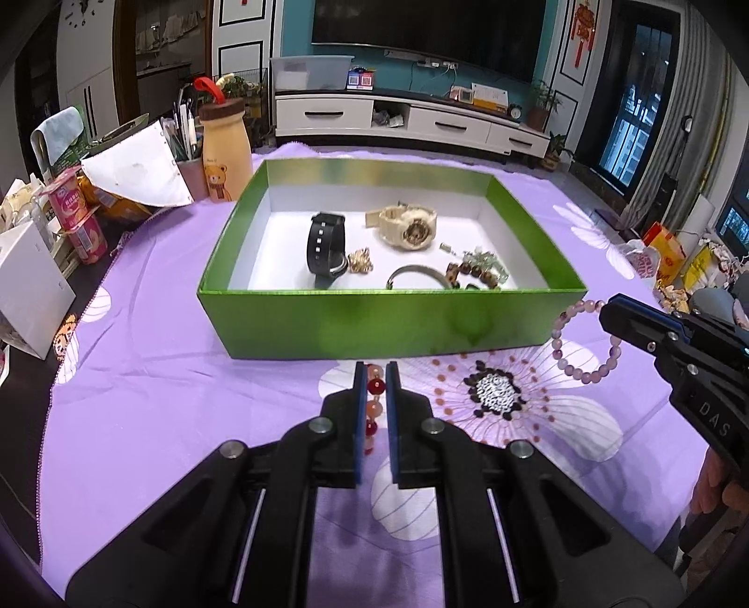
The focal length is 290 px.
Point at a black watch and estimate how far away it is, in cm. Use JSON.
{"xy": [326, 258], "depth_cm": 22.0}
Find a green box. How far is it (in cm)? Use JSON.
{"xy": [258, 323], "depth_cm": 16.8}
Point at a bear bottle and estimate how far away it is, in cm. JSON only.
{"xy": [227, 155], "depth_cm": 30.4}
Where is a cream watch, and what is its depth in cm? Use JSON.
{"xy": [409, 227], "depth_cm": 28.5}
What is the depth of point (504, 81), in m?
1.620
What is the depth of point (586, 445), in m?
0.168
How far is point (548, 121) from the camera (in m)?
1.853
